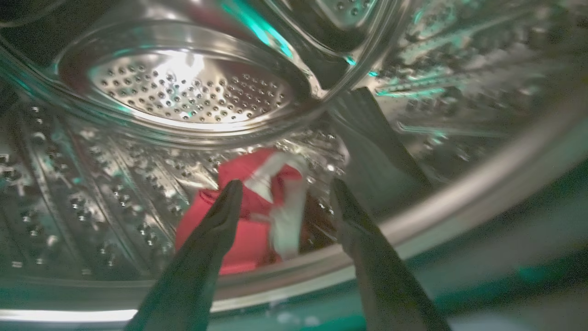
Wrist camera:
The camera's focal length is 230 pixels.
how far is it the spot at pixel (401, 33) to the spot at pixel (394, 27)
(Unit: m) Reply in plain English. About 0.010 m, straight-line.
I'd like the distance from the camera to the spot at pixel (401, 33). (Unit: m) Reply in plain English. Estimated at 0.232 m.
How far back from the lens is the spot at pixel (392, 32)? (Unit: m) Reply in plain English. Roughly 0.238 m from the viewpoint.
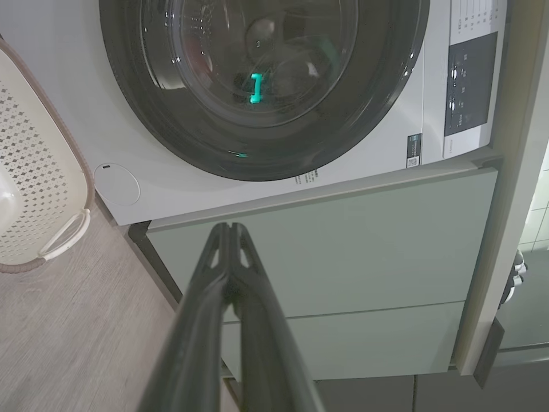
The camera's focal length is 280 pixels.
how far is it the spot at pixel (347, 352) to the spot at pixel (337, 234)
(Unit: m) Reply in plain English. About 0.533 m, straight-line.
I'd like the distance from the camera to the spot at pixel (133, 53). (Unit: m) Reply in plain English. Estimated at 0.417 m.
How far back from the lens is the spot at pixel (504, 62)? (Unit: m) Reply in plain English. Roughly 0.462 m from the viewpoint.
